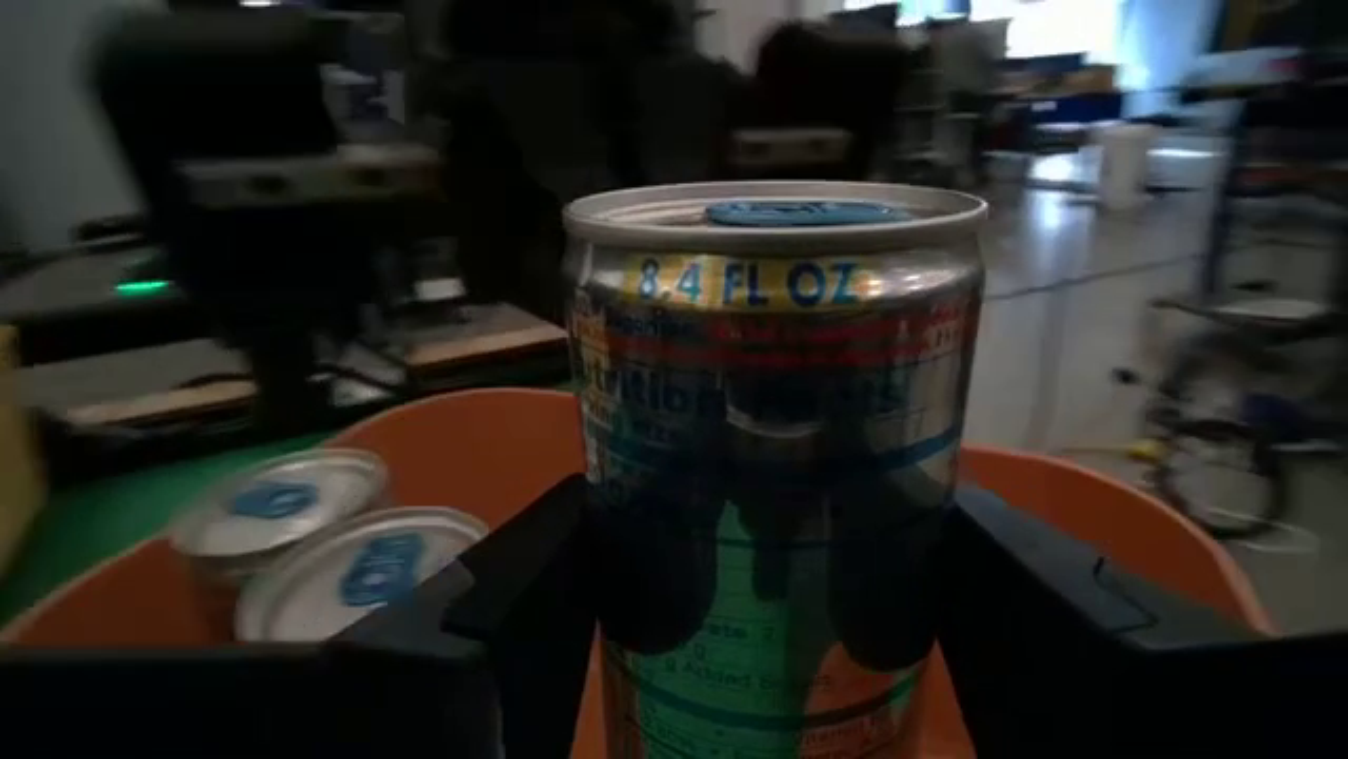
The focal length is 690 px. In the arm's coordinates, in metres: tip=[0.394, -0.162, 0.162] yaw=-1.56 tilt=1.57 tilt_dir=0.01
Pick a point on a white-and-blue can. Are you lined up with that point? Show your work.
White-and-blue can: at (769, 456)
Where the gripper would land if it went straight down: (745, 497)
Error right in the image ≈ 0.001 m
Error up in the image ≈ -0.031 m (measured in the arm's xy plane; from this camera angle, the point appears above the landing spot)
Image right, in the arm's axes = (cos(yaw), sin(yaw)) = (cos(-1.56), sin(-1.56)) = (0.011, -1.000)
Image up, in the arm's axes = (-sin(yaw), cos(yaw)) = (1.000, 0.011)
Move = error right × image right + error up × image up = 0.001 × (0.011, -1.000) + (-0.031) × (1.000, 0.011) = (-0.031, -0.001) m
New position = tip + move = (0.394, -0.162) + (-0.031, -0.001) = (0.363, -0.163) m
Distance to move = √((-0.031)² + (-0.001)²) = 0.031 m
Lined up (within 0.02 m)? 0.031 ≥ 0.02, so no
